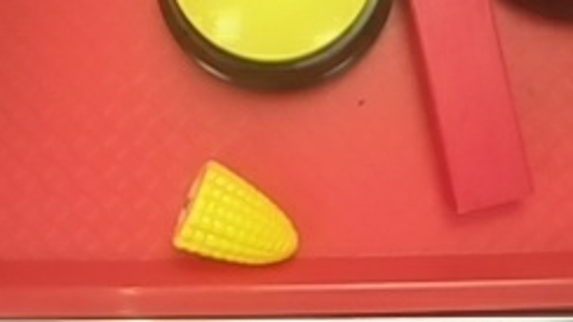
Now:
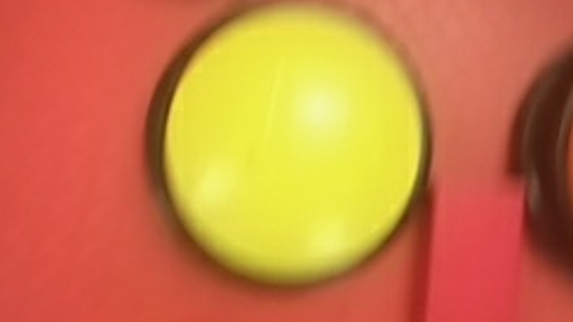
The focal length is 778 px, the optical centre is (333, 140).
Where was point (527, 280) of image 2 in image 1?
[509, 38]
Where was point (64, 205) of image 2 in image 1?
[114, 81]
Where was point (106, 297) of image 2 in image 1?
[168, 143]
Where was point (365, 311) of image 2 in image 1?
[380, 99]
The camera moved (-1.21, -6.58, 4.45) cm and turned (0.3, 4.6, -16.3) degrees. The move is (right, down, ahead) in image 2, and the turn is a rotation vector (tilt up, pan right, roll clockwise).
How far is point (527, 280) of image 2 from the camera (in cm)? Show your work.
Match in image 1: (509, 38)
Lens distortion: small
With the camera's turn undone = (509, 38) rotated by (-0.3, -4.6, 16.3) degrees = (466, 88)
Shift in y = 88 − 280 = -192 px
Pixels from centre = 88 − 140 = -52 px
Depth = (focal length × move down − pixels from centre × move ahead) / shift = (778 × (-6.58) − (-52) × 4.45) / (-192) = (-5119.24 − (-231.4)) / (-192) = -4887.84 / (-192) = 25.5 cm
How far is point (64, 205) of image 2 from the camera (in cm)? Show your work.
Match in image 1: (114, 81)
Lens distortion: small
With the camera's turn undone = (114, 81) rotated by (-0.3, -4.6, 16.3) degrees = (72, 14)
Shift in y = 14 − 205 = -191 px
Pixels from centre = 14 − 140 = -126 px
Depth = (focal length × move down − pixels from centre × move ahead) / shift = (778 × (-6.58) − (-126) × 4.45) / (-191) = (-5119.24 − (-560.7)) / (-191) = -4558.54 / (-191) = 23.9 cm
